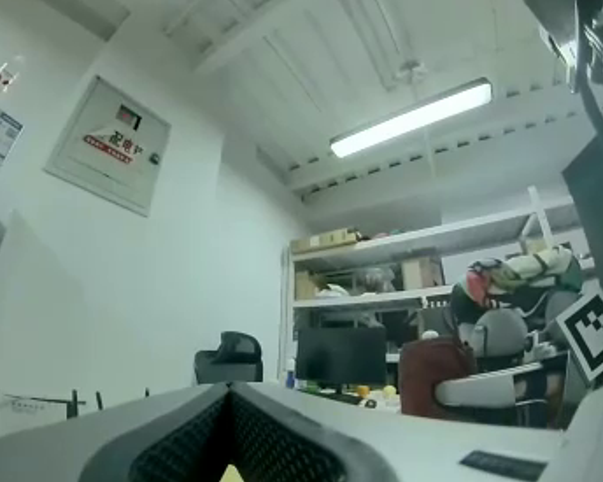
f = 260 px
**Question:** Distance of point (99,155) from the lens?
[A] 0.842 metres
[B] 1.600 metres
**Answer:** [A] 0.842 metres

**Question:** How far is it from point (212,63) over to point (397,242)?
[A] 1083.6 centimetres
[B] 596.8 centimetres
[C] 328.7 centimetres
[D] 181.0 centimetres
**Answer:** [D] 181.0 centimetres

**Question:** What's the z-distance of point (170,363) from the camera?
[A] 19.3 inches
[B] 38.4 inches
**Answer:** [B] 38.4 inches

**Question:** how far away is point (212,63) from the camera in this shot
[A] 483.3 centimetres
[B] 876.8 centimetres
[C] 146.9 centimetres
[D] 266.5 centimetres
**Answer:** [C] 146.9 centimetres

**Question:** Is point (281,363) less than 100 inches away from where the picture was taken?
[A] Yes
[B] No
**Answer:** [A] Yes

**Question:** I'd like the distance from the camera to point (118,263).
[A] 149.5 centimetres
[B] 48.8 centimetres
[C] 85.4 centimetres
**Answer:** [C] 85.4 centimetres

